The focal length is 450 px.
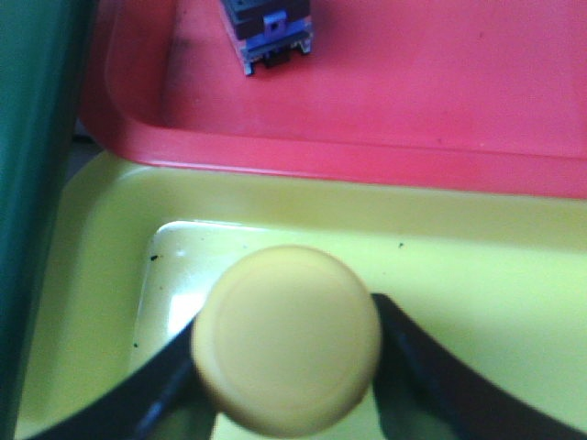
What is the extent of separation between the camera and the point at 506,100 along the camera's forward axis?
186 millimetres

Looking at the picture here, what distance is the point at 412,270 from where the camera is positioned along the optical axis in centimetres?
17.3

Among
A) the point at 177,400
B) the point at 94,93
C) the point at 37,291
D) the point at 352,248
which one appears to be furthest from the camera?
the point at 352,248

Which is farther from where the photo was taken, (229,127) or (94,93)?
(229,127)

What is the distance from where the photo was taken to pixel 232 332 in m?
0.086

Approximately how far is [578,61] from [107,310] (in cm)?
20.9

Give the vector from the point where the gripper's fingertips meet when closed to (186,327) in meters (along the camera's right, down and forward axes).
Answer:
(-0.025, -0.007, -0.020)

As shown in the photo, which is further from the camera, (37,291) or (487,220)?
(487,220)

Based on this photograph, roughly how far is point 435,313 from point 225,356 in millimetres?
108

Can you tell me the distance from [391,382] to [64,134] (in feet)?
0.338

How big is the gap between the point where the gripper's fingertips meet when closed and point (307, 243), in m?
0.062

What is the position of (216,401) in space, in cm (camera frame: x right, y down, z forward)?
(-1.4, 3.6, 8.4)

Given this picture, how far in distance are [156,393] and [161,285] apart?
10.0 cm

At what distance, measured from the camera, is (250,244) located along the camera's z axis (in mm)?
176

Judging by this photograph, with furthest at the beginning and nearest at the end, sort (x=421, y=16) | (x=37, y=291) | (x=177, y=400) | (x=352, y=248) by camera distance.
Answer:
(x=421, y=16), (x=352, y=248), (x=37, y=291), (x=177, y=400)

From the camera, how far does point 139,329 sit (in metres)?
0.167

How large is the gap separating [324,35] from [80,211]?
0.398 feet

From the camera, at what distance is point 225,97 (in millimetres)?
186

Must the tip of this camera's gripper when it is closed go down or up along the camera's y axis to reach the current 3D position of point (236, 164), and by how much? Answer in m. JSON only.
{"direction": "up", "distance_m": 0.047}

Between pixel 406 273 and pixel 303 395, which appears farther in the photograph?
pixel 406 273

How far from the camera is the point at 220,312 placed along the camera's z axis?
8.8 centimetres

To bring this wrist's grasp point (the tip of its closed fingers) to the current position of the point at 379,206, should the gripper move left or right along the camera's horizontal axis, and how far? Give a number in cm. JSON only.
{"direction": "right", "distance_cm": 2.8}

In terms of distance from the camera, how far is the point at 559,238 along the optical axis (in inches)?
6.59

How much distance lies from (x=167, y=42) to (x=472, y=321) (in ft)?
0.541

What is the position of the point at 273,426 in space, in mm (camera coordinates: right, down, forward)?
(-3, 38, 80)

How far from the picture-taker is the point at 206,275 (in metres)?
0.171

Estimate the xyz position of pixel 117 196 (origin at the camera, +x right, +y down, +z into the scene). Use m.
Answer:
(-0.057, -0.004, 0.150)
